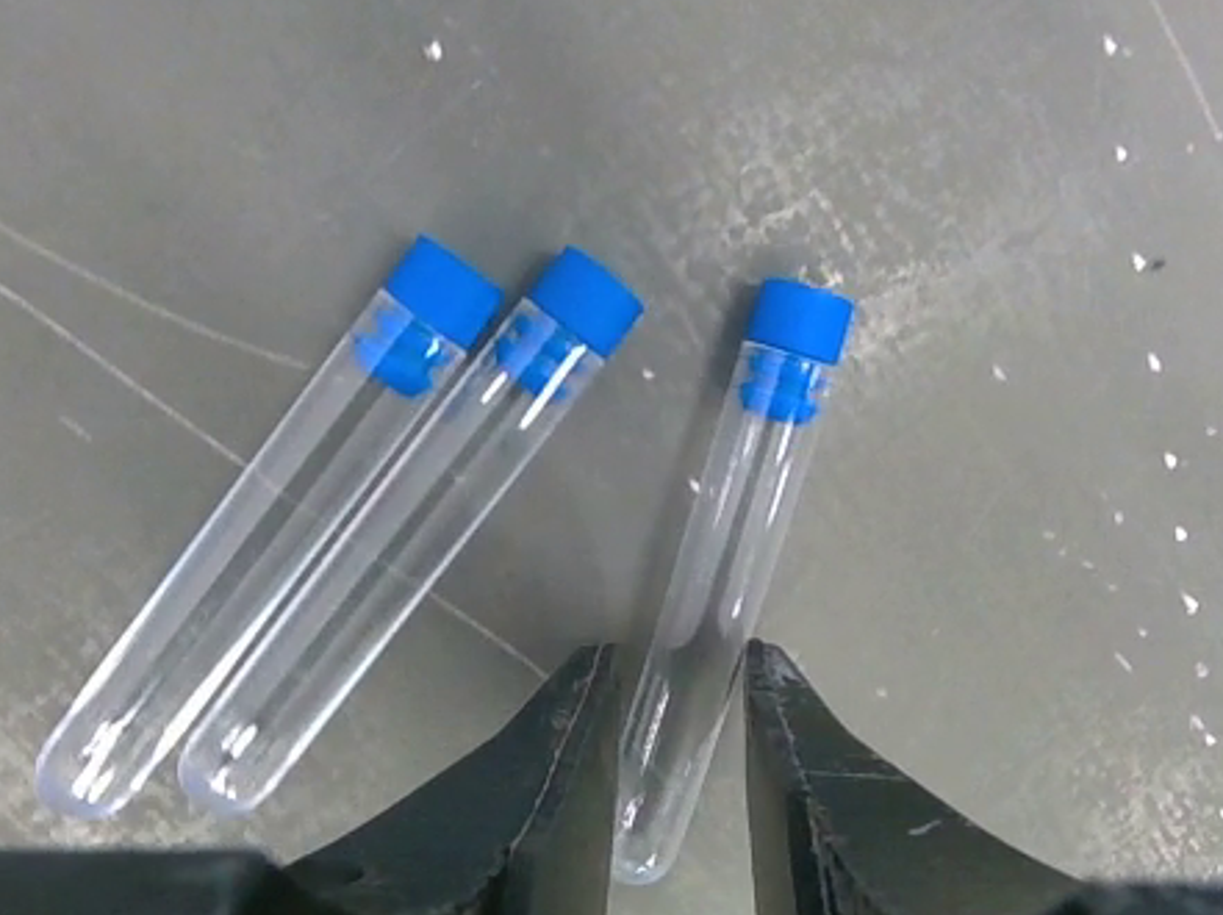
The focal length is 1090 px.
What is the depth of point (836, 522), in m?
0.155
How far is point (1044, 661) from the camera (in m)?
0.167
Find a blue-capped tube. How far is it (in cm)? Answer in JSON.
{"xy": [761, 447], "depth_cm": 14.9}
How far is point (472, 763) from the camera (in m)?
0.100
